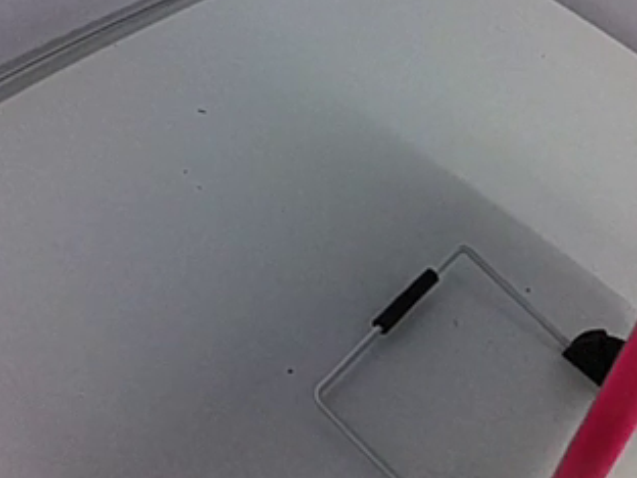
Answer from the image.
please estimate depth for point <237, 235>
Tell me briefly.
17 in, roughly.
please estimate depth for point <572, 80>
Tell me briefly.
25 in, roughly.
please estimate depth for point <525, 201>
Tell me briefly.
20 in, roughly.
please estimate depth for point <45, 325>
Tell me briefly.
14 in, roughly.
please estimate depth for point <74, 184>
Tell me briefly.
17 in, roughly.
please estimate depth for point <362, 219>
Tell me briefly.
18 in, roughly.
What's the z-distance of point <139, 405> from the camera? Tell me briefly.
Depth: 14 in.
